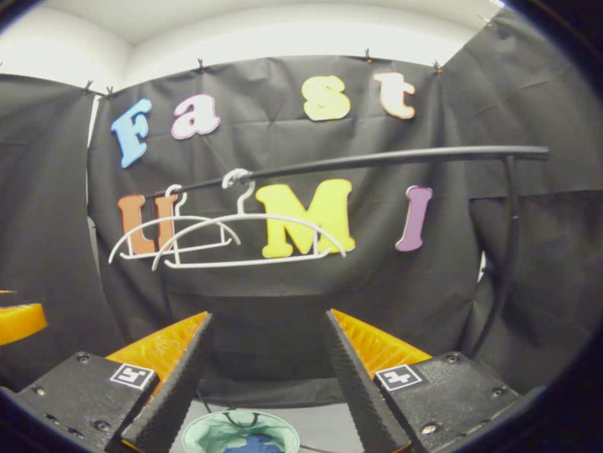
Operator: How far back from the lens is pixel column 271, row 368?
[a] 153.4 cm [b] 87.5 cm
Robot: [b] 87.5 cm
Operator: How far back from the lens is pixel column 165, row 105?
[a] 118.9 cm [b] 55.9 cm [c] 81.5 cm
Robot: [c] 81.5 cm
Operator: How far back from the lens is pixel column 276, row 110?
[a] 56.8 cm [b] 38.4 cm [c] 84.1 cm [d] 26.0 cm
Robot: [c] 84.1 cm
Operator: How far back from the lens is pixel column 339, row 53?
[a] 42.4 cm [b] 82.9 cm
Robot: [b] 82.9 cm
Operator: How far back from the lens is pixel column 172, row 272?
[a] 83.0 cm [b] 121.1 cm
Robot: [a] 83.0 cm
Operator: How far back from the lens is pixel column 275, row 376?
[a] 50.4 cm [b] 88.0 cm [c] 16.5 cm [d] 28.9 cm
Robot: [b] 88.0 cm
